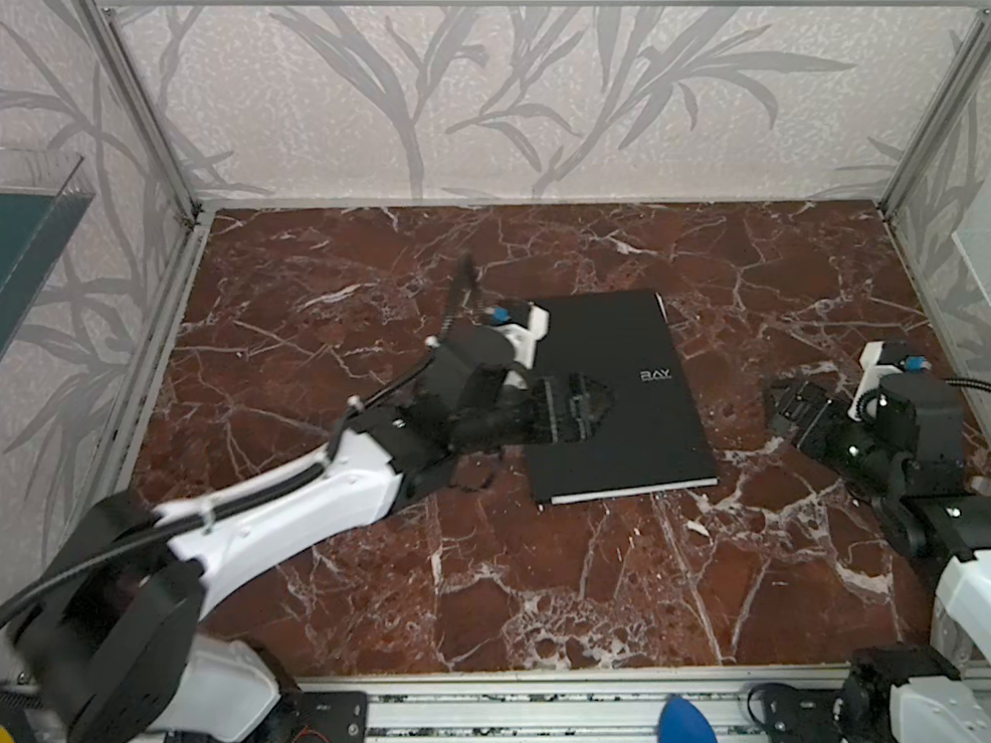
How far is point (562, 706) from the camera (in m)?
0.784
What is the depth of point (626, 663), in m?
0.803
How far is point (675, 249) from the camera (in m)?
1.180
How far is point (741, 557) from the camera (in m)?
0.874
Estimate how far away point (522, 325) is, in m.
0.750
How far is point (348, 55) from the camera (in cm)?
105.8
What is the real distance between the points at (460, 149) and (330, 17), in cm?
28.8
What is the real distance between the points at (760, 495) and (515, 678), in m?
0.371
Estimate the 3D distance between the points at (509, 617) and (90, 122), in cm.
84.1
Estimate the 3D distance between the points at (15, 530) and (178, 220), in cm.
54.7
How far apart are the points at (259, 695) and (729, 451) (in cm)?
61.3
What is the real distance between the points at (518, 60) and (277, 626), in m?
0.791
